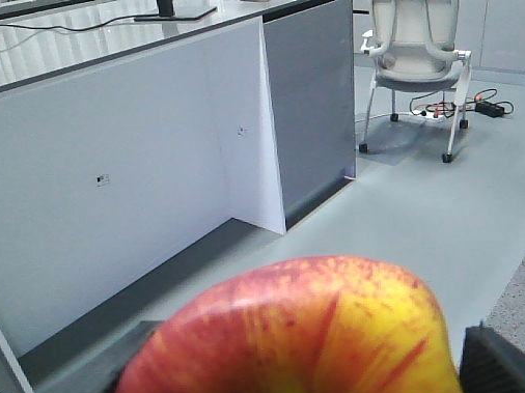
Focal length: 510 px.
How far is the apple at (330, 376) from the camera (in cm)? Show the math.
Actual size ~ 6.0 cm
Edge pixels: (121, 376), (457, 376)
Size in the image = 457 - 121 = 336 px
Depth = focal length * actual size / size in the image = 510 * 6.0 / 336 = 9.1 cm
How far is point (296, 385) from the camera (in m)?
0.09
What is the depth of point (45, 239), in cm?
173.1
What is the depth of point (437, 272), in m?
2.01
